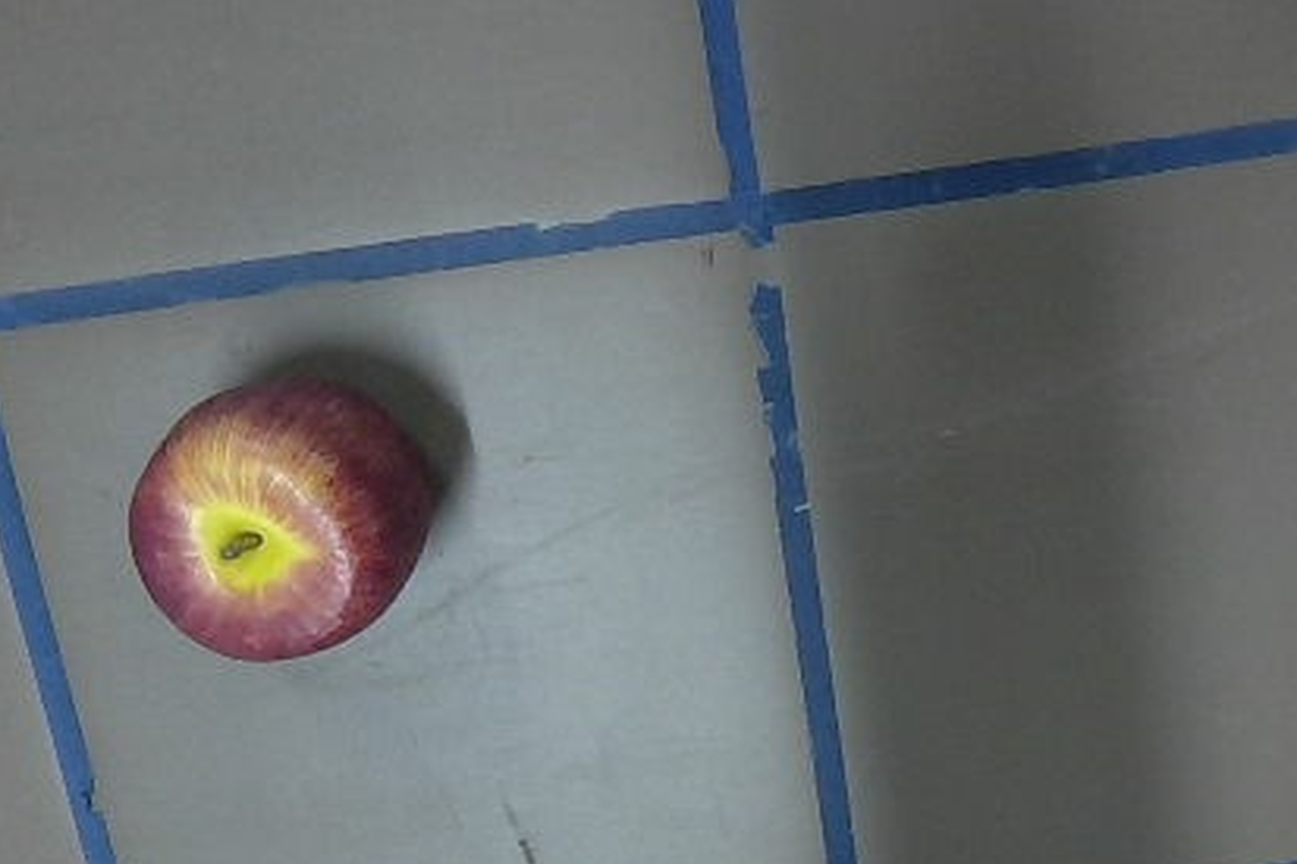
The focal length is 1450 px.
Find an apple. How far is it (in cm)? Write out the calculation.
Position in the image: (284, 497)
Edges: (173, 622), (384, 411)
Size in the image = √((384 - 173)² + (622 - 411)²) = 298 px
True size ≈ 8.3 cm
Depth = focal length × true size / size in the image = 1450 × 8.3 / 298 = 40.4 cm
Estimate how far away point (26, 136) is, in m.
0.418
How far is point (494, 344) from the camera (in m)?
0.437
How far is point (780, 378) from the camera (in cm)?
44.1
